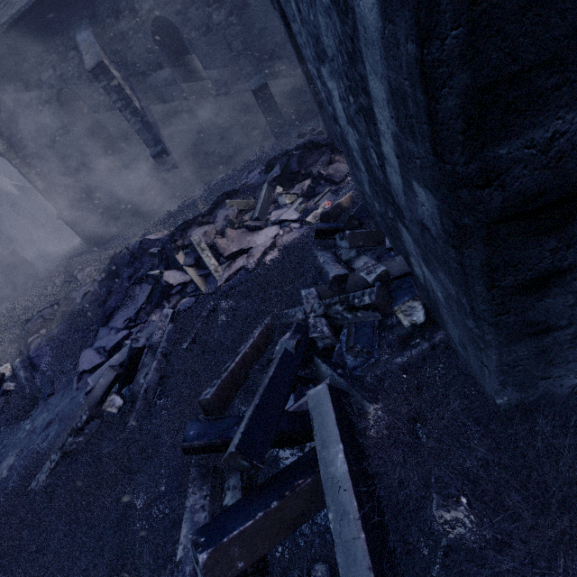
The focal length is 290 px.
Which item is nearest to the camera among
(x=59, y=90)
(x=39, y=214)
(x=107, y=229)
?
(x=59, y=90)

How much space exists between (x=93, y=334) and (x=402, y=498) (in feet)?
20.2

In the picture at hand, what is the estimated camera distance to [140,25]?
31.7 feet

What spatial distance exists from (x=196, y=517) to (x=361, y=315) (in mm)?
1934

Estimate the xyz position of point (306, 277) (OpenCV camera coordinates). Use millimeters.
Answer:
(219, -140, 3592)

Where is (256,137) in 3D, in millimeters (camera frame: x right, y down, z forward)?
(-1318, -6220, 11883)

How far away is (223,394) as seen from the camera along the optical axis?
2.47 m

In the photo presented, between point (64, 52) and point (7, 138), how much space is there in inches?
147

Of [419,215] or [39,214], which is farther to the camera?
[39,214]

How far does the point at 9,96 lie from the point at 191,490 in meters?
15.1

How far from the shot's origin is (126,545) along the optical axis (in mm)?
2367

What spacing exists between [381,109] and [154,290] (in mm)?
5573

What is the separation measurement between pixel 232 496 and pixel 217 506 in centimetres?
23

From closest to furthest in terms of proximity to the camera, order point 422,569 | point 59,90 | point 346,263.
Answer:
point 422,569, point 346,263, point 59,90

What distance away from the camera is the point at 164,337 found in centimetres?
387

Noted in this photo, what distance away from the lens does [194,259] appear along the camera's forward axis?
5637 millimetres

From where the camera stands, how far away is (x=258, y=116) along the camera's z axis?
11461 millimetres

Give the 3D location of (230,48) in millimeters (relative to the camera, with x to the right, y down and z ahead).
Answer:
(-1885, -7788, 9352)

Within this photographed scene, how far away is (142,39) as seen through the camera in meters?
9.87

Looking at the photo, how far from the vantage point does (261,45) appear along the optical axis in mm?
10219

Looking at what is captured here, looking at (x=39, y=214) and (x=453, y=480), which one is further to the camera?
(x=39, y=214)

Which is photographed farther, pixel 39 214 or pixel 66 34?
pixel 39 214

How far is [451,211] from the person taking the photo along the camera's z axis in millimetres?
973
